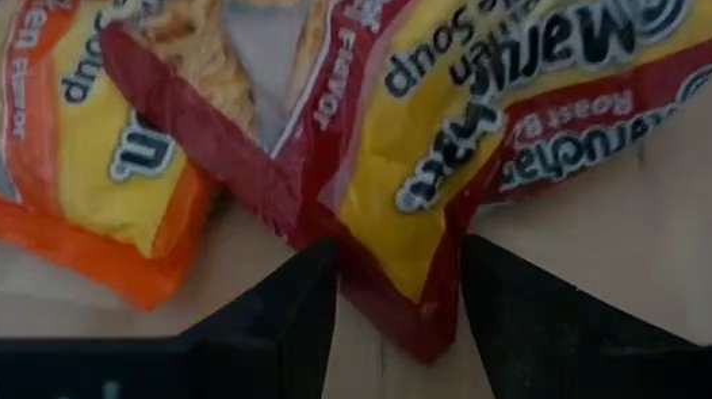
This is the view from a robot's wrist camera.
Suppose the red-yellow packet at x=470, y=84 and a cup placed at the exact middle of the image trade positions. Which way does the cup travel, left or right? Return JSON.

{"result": "right"}

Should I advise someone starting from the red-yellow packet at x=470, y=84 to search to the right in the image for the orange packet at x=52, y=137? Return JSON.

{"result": "no"}

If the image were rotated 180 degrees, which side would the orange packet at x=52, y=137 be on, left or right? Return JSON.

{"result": "right"}

